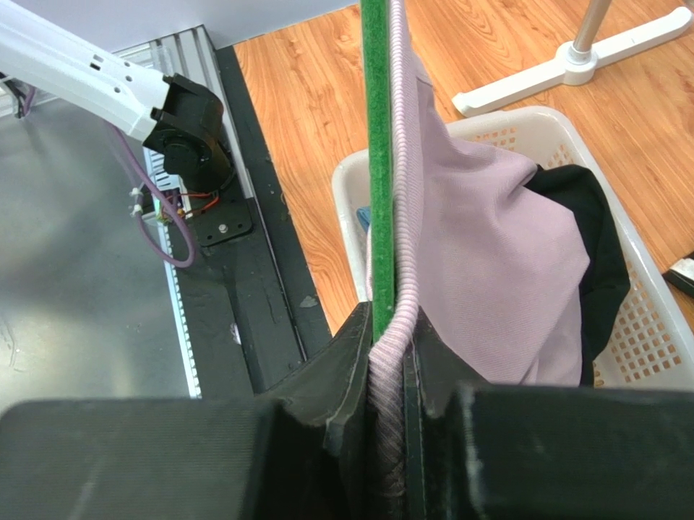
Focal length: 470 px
Compute the depth of pixel (623, 374) in camera coordinates. [metres] No need to be exact.
It's 0.44 metres away.
Compute the depth of pixel (56, 151) in camera coordinates. [metres] No need to be exact.
It's 0.71 metres away.
Compute the depth of pixel (178, 223) in camera coordinates. [metres] No need to be exact.
It's 0.59 metres away.
Compute the depth of pixel (634, 43) in camera coordinates. [metres] No need to be exact.
It's 0.62 metres away.
Compute the depth of pixel (322, 168) in camera coordinates. [metres] No need to be exact.
It's 0.63 metres away.
Compute the depth of pixel (584, 372) in camera coordinates. [metres] No need to be exact.
It's 0.38 metres away.
